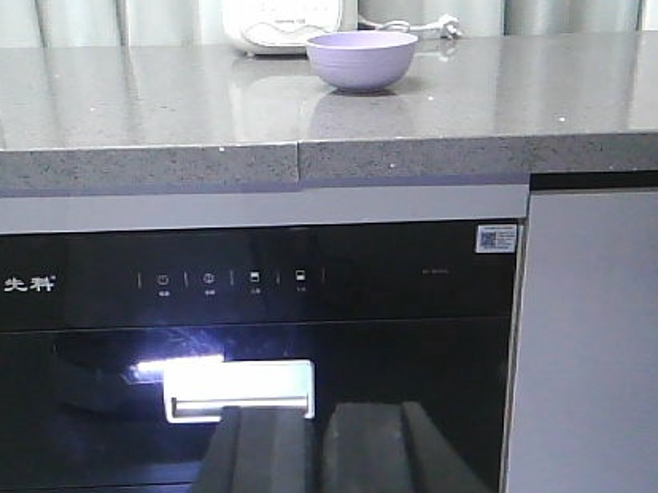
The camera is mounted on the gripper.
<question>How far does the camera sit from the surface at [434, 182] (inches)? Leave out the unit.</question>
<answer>30.5</answer>
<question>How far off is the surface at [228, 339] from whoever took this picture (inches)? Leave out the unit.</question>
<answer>33.1</answer>
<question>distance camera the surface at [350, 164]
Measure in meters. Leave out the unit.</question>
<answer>0.758</answer>
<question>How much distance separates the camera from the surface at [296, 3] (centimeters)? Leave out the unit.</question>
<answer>113.3</answer>
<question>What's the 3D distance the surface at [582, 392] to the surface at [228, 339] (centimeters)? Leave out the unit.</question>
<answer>38.9</answer>
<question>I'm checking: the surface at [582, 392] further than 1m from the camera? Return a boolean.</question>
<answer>false</answer>
